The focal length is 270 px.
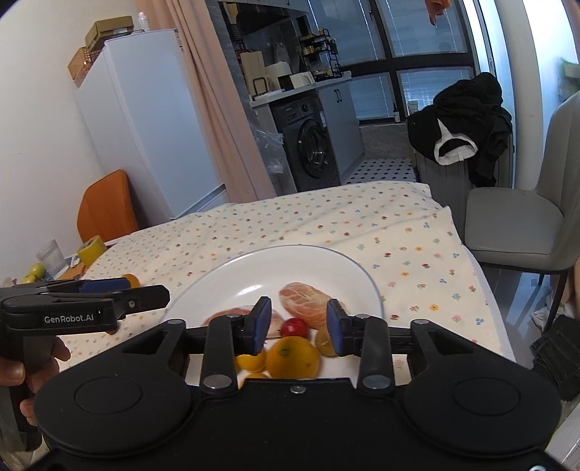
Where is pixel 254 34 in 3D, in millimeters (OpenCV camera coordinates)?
(-407, -1897, 1956)

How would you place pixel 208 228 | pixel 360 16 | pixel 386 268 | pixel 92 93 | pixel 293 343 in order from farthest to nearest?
pixel 360 16 > pixel 92 93 > pixel 208 228 > pixel 386 268 > pixel 293 343

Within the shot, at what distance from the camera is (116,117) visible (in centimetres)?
87.3

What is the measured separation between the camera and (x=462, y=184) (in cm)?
94.8

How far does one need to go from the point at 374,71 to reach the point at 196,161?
2.06m

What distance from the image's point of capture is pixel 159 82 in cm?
90.8

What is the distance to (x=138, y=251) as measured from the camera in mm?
504

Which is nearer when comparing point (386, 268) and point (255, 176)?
point (386, 268)

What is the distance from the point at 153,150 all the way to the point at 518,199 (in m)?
1.45

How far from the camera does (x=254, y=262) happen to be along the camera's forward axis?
0.29m

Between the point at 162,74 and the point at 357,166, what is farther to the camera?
the point at 357,166

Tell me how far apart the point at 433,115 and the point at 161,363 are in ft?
3.69

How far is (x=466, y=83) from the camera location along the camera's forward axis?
2.612ft

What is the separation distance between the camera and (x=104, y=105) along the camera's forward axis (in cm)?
86.3

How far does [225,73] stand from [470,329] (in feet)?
4.50

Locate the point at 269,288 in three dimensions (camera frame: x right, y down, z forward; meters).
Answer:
(-0.030, 0.051, 0.278)

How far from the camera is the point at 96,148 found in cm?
109.3

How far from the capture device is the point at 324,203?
1.461 feet

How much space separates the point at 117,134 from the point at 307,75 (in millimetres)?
1408

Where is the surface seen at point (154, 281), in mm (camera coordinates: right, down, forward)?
(-226, 66, 380)

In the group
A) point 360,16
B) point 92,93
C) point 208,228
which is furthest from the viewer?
point 360,16

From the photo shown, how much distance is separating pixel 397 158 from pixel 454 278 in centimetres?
257.9

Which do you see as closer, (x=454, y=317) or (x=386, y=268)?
(x=454, y=317)
